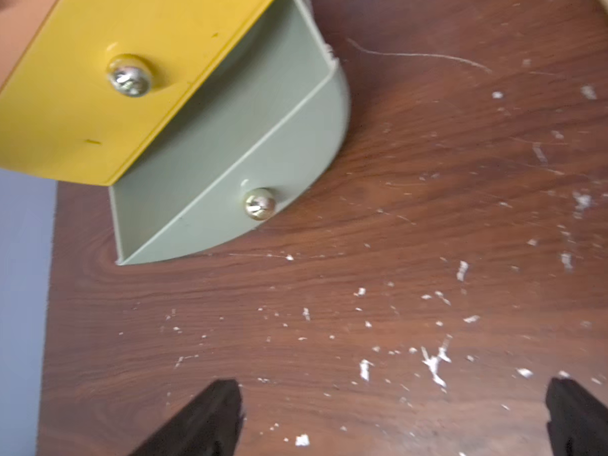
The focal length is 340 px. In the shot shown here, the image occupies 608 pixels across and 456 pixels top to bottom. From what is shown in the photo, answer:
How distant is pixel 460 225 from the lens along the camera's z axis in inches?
8.97

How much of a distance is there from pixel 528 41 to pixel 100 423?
58.0 cm

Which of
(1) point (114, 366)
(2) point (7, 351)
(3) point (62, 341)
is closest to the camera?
(1) point (114, 366)

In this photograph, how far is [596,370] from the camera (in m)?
0.171

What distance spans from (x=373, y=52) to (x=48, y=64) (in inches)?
8.75

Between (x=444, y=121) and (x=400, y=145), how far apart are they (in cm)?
3.9

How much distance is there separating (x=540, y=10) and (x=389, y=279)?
0.216m

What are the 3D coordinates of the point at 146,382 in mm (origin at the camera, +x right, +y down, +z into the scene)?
(-167, 158, 428)

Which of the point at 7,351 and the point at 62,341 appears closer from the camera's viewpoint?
the point at 62,341

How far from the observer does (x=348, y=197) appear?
0.948 feet

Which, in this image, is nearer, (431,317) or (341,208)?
(431,317)

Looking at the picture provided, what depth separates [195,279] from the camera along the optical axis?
39.9 centimetres

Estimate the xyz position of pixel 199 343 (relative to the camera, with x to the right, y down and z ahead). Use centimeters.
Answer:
(-10.1, 10.9, 38.3)

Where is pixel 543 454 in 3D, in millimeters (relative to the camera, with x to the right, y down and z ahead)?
(145, 129, 185)

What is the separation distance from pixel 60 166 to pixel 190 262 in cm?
15.1

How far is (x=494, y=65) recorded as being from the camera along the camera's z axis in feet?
0.728

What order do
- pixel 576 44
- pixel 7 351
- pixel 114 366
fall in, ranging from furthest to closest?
pixel 7 351 > pixel 114 366 > pixel 576 44

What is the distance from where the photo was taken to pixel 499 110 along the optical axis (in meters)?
0.217

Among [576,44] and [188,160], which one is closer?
[576,44]

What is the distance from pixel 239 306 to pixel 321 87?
0.745 feet

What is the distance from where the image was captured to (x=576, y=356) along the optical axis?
0.585ft

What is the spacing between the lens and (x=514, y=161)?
0.684ft

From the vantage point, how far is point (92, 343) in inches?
19.87
